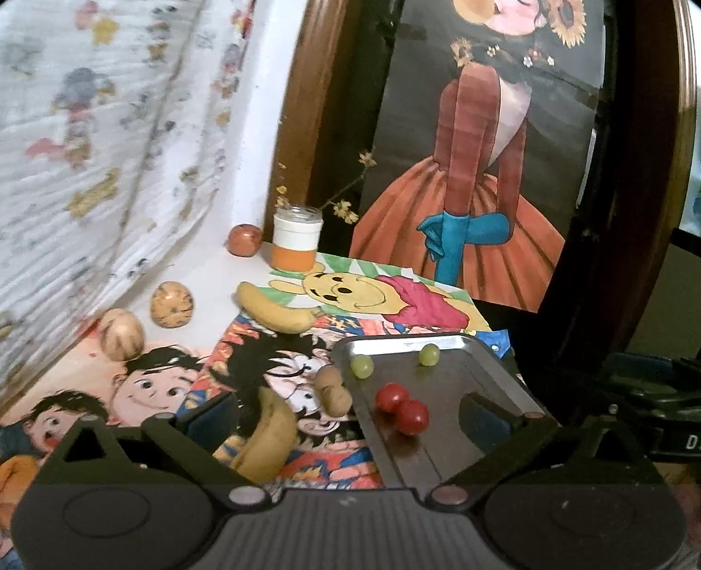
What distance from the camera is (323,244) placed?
0.91 m

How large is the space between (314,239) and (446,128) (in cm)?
47.8

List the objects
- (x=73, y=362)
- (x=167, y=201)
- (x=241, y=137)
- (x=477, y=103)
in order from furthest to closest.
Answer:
1. (x=477, y=103)
2. (x=241, y=137)
3. (x=167, y=201)
4. (x=73, y=362)

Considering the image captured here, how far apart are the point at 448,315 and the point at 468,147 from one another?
48.7 centimetres

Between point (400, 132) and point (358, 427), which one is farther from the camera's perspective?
point (400, 132)

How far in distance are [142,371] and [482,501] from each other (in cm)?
32.4

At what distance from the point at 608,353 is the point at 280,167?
2.974 feet

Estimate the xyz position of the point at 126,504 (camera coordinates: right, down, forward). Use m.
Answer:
(-0.040, 0.038, 0.042)

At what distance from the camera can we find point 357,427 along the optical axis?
28.5 cm

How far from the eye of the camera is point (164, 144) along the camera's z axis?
346 millimetres

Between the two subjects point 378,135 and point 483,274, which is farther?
point 483,274

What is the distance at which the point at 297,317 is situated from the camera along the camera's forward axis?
38.9cm

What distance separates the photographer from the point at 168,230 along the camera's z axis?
381mm

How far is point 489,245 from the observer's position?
0.88 metres

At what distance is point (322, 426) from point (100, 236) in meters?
0.27

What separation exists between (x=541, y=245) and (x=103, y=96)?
1.00 m

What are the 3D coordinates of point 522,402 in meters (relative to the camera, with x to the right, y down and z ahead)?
(0.190, 0.126, 0.333)

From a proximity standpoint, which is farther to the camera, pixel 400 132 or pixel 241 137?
pixel 400 132

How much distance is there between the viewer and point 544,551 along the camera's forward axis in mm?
35

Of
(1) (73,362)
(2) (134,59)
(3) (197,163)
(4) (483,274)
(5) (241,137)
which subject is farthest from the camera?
(4) (483,274)

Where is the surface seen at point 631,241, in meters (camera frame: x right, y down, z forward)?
(0.752, -0.134, 0.701)

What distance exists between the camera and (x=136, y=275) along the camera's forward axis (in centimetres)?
34.1

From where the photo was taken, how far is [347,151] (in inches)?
32.35
